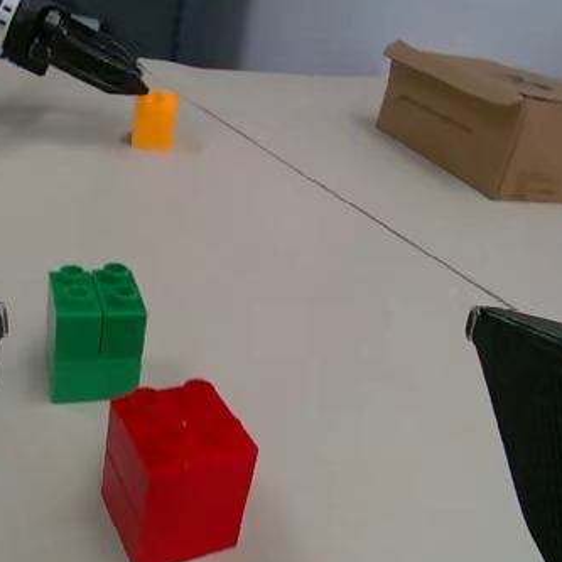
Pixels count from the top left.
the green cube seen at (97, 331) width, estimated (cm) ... 3.2
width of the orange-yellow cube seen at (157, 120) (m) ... 0.031
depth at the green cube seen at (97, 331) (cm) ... 22.4
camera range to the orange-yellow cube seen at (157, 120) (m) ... 0.491
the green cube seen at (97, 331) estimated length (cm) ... 4.7
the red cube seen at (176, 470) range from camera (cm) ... 16.3
